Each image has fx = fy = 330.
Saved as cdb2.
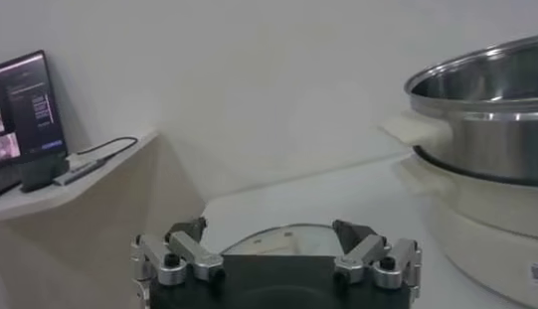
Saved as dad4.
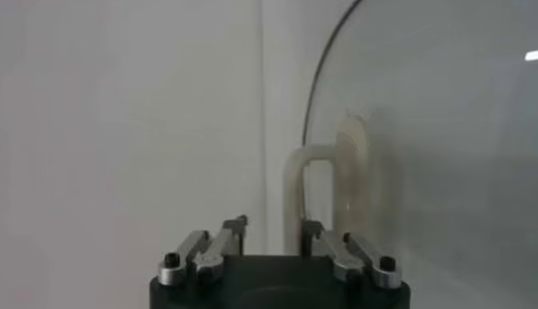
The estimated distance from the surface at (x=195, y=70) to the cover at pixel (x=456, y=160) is 39.6 centimeters.
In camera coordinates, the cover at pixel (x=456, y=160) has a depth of 16.3 centimeters.
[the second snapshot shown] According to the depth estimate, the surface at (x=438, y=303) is 18.3 centimeters from the camera.
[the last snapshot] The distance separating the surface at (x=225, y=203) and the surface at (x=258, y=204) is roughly 5.3 centimeters.
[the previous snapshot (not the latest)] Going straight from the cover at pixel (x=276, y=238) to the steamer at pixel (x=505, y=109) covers 36.9 centimeters.
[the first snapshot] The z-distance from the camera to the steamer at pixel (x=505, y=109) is 26.6 centimeters.
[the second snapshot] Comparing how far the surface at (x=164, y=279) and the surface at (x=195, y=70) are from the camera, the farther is the surface at (x=195, y=70).
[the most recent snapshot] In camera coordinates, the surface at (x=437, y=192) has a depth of 17.8 centimeters.
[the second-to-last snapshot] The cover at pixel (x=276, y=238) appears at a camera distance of 53.8 centimeters.
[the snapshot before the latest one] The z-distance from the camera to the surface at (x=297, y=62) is 69.6 centimeters.
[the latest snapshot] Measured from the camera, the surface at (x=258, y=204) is 52.2 centimeters away.
